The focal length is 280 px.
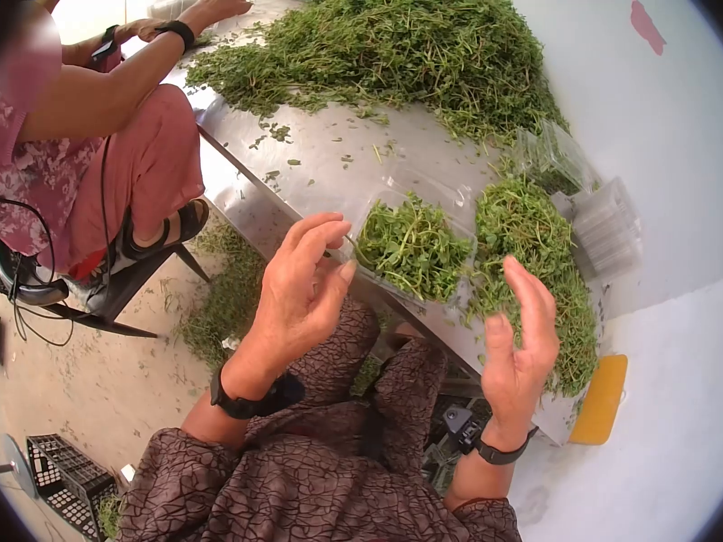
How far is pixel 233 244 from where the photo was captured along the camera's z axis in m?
0.989

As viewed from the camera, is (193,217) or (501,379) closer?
(501,379)

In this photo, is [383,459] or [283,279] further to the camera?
[383,459]

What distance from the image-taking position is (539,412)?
309 millimetres

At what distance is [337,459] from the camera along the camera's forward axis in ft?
0.857

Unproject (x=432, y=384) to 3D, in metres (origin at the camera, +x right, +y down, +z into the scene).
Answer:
(0.125, 0.199, 0.450)

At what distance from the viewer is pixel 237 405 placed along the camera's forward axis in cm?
21.5

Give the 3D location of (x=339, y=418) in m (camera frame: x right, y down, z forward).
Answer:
(-0.033, 0.219, 0.372)

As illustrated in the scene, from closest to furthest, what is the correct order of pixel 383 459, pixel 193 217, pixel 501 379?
pixel 501 379 → pixel 383 459 → pixel 193 217

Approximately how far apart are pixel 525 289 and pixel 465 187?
0.753 ft

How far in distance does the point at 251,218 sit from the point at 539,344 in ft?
2.979

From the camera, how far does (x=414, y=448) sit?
15.62 inches

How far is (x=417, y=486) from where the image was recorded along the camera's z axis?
262mm

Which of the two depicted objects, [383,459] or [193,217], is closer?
[383,459]

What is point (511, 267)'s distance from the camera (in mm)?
212

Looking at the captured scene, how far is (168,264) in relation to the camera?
2.962ft

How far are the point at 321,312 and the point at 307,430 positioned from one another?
225 millimetres

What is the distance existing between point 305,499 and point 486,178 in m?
0.501

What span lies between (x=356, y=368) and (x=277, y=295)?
11.79 inches

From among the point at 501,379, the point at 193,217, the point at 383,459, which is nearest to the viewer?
the point at 501,379

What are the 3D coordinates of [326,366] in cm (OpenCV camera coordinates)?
(-5.6, 15.3, 42.6)

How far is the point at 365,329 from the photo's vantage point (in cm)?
47.1

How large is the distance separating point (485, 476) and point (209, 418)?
0.306 meters
